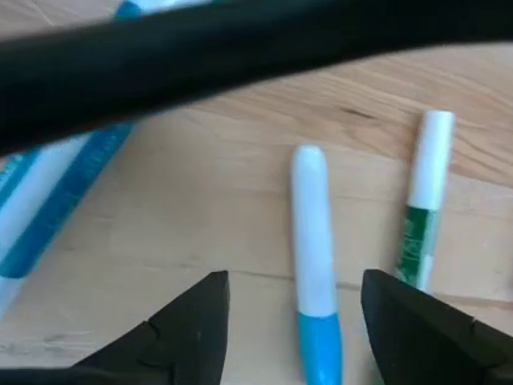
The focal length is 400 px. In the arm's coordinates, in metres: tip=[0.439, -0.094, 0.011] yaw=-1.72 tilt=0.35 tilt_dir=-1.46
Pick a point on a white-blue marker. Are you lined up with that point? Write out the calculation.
White-blue marker: pixel (315, 279)
Where the gripper would land: (277, 269)
Gap right in the picture ≈ 0.009 m
Gap up in the picture ≈ -0.002 m
Picture right, in the arm's axes = (cos(yaw), sin(yaw)) = (cos(-1.72), sin(-1.72)) = (-0.149, -0.989)
Picture up, in the arm's axes = (-sin(yaw), cos(yaw)) = (0.989, -0.149)
Move = gap right * picture right + gap up * picture up = 0.009 * (-0.149, -0.989) + (-0.002) * (0.989, -0.149) = (-0.003, -0.009) m
Goal = tip + move = (0.439, -0.094) + (-0.003, -0.009) = (0.436, -0.103) m
Distance to move = sqrt((-0.003)^2 + (-0.009)^2) = 0.009 m
Lined up (within 0.02 m)? 0.009 < 0.02, so yes
